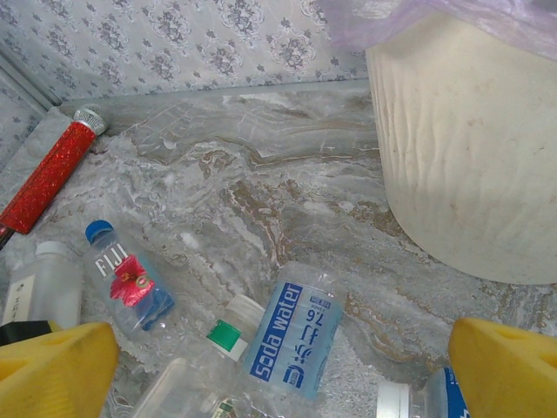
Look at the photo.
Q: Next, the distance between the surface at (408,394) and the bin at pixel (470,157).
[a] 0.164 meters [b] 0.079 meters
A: [a]
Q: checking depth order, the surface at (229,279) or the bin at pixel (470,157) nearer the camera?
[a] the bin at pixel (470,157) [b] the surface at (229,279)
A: [a]
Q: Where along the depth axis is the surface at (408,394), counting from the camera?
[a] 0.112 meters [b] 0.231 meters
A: [b]
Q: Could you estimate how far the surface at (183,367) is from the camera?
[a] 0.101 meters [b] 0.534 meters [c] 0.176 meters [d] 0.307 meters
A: [d]
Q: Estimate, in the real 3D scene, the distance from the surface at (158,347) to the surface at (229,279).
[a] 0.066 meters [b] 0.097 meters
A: [b]
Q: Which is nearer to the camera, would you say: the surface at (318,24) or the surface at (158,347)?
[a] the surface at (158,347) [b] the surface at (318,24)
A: [a]
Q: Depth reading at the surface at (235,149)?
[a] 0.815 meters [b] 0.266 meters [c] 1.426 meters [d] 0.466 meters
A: [d]
